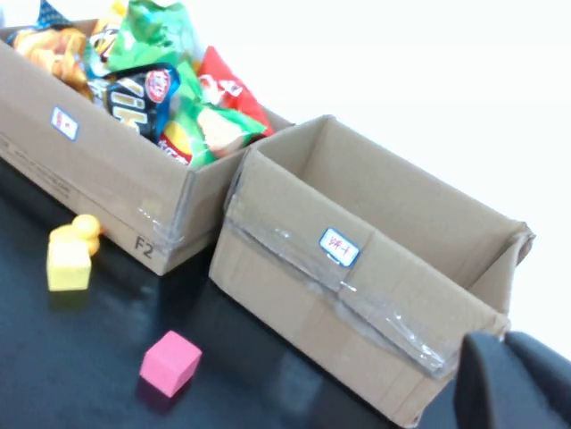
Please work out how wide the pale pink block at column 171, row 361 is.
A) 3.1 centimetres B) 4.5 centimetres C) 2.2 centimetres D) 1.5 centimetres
B
